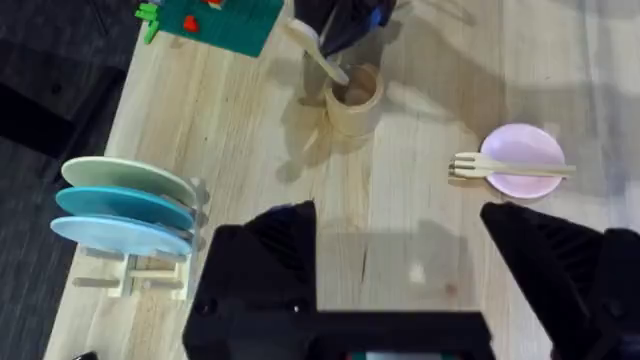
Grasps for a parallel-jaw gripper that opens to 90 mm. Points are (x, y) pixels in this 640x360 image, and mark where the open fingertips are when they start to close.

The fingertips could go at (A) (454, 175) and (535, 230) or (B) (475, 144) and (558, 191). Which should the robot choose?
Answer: B

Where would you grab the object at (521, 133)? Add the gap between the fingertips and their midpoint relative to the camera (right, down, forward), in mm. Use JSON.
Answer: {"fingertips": [[481, 133], [538, 205]], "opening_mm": 90, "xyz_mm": [196, -16, 371]}

